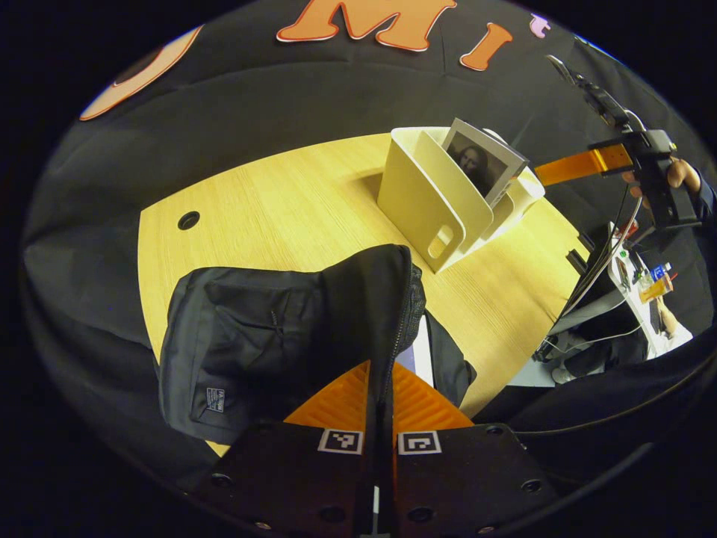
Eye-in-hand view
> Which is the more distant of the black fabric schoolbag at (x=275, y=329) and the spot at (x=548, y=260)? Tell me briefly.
I'd go with the spot at (x=548, y=260).
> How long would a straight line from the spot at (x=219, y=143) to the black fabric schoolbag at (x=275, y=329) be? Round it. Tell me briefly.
About 52cm.
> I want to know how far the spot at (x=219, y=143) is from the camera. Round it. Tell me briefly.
I'd say 43cm.
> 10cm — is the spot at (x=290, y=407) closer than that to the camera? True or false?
false
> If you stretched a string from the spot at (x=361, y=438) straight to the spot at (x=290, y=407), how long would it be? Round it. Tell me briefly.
Roughly 25cm.
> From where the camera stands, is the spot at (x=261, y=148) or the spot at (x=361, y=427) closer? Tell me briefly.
It looks like the spot at (x=361, y=427) is nearer.
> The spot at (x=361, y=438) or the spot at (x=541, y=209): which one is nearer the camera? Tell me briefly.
the spot at (x=361, y=438)
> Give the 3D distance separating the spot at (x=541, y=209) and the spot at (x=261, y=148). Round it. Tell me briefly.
The distance is about 90cm.
